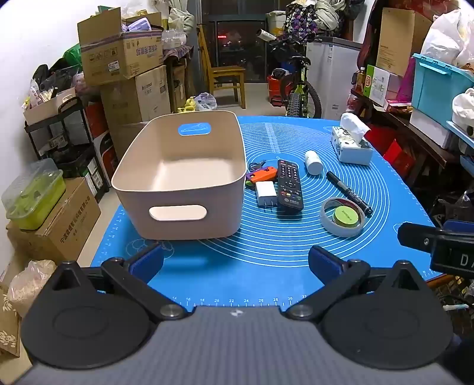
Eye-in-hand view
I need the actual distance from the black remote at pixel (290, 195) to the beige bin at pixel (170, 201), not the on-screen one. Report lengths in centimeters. 22.0
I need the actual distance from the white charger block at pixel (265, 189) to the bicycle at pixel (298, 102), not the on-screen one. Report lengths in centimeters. 65.9
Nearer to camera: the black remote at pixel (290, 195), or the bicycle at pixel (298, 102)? black remote
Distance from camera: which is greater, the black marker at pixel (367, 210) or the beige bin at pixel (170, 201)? black marker
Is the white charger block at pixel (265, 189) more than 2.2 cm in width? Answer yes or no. yes
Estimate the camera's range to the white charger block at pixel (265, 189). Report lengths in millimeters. 419
